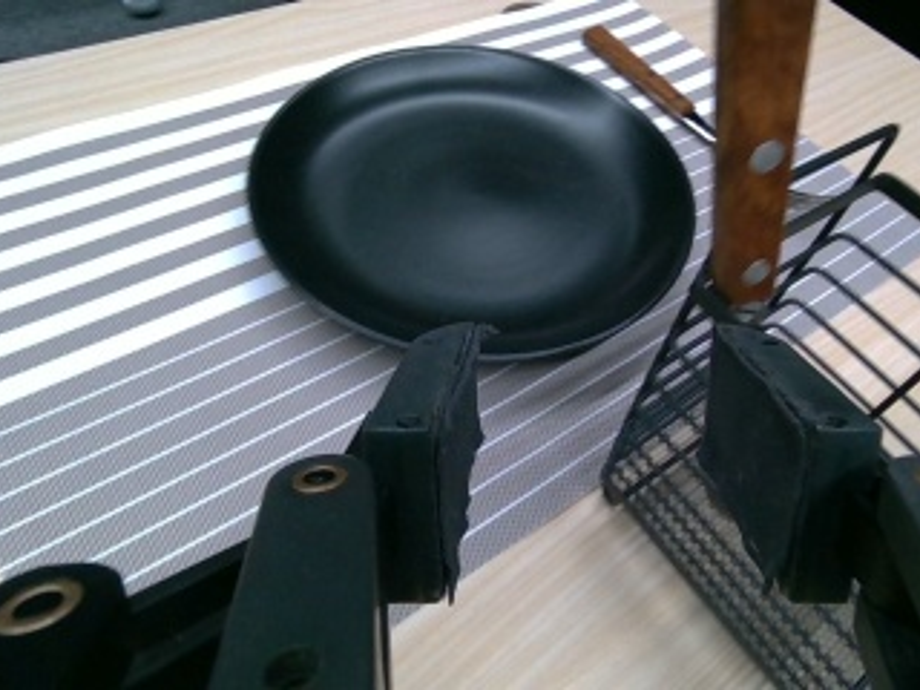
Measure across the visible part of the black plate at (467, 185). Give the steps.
True span ≈ 20.6 cm
Edges: (250, 162), (690, 236)
Span in the image = √((690 - 250)² + (236 - 162)²) = 446 px
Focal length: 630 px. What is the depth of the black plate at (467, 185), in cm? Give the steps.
Depth = focal length · true span / span in the image = 630 · 20.6 / 446 = 29.1 cm
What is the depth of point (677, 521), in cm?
23.7
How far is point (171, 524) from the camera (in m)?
0.220
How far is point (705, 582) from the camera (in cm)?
22.8
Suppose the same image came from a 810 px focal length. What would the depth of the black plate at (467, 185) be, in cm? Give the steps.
Depth = focal length · true span / span in the image = 810 · 20.6 / 446 = 37.4 cm
